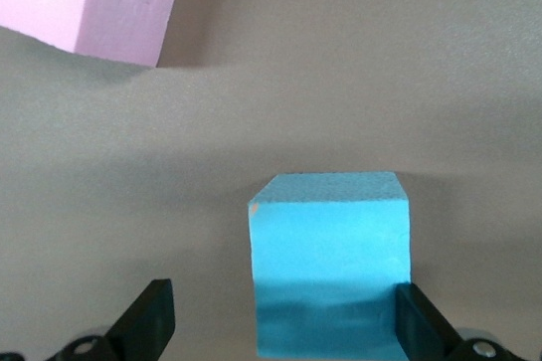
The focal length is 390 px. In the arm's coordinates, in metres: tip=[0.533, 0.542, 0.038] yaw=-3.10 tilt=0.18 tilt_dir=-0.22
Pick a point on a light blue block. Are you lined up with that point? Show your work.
Light blue block: pixel (328, 264)
Spot straight below the gripper: (287, 282)
Offset right in the image ≈ 0.021 m
Offset up in the image ≈ 0.017 m
Image right, in the arm's axes = (cos(yaw), sin(yaw)) = (cos(-3.10), sin(-3.10)) = (-0.999, -0.042)
Image up, in the arm's axes = (-sin(yaw), cos(yaw)) = (0.042, -0.999)
Move = offset right * image right + offset up * image up = 0.021 * (-0.999, -0.042) + 0.017 * (0.042, -0.999) = (-0.020, -0.018) m
Goal = tip + move = (0.533, 0.542) + (-0.020, -0.018) = (0.513, 0.524) m
Length of the move = sqrt((-0.020)^2 + (-0.018)^2) = 0.027 m
Lined up (within 0.02 m)? 0.027 >= 0.02, so no
